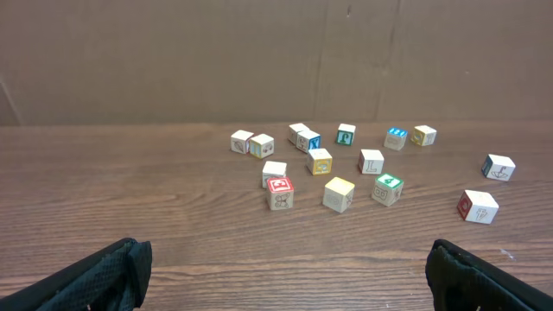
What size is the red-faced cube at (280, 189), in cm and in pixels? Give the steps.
Real span: about 4.2 cm
Opposite edges: (280, 177), (280, 209)
Span in the image = 209 - 177 = 32 px
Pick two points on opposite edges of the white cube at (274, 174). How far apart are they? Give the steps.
Real span: about 3.3 cm
Opposite edges: (262, 174), (285, 174)
Span in the image = 285 - 262 = 23 px
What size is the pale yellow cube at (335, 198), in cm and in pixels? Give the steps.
Real span: about 4.1 cm
Opposite edges: (332, 209), (343, 180)
Span in the image = sqrt((343 - 332)^2 + (209 - 180)^2) = 31 px
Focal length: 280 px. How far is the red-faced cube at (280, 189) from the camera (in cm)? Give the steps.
Distance from the camera = focal length * real span / span in the image = 280 * 4.2 / 32 = 36.8 cm
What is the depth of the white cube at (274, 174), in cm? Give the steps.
Distance from the camera = focal length * real span / span in the image = 280 * 3.3 / 23 = 40.2 cm
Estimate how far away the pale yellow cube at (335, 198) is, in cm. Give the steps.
Distance from the camera = focal length * real span / span in the image = 280 * 4.1 / 31 = 37.0 cm
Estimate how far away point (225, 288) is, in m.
0.27
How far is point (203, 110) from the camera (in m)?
0.61
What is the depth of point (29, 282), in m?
0.27
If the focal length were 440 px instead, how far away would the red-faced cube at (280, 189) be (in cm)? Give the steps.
Distance from the camera = focal length * real span / span in the image = 440 * 4.2 / 32 = 57.8 cm
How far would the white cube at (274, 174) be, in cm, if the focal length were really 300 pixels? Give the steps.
Distance from the camera = focal length * real span / span in the image = 300 * 3.3 / 23 = 43.0 cm
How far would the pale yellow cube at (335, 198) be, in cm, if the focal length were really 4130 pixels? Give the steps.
Distance from the camera = focal length * real span / span in the image = 4130 * 4.1 / 31 = 546.2 cm
